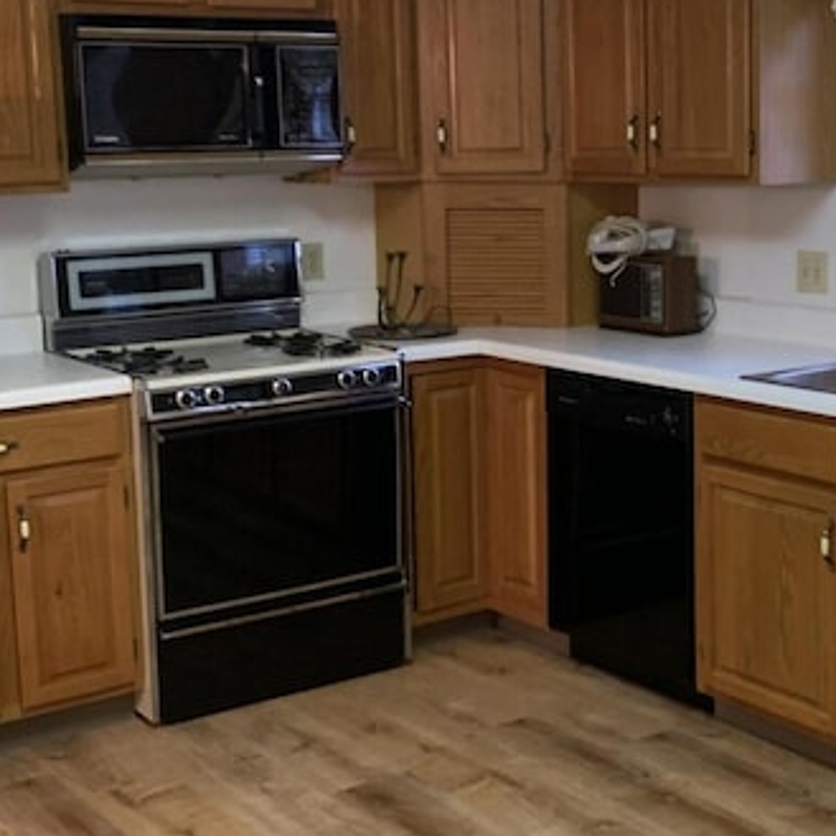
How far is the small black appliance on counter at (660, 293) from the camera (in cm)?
467.2
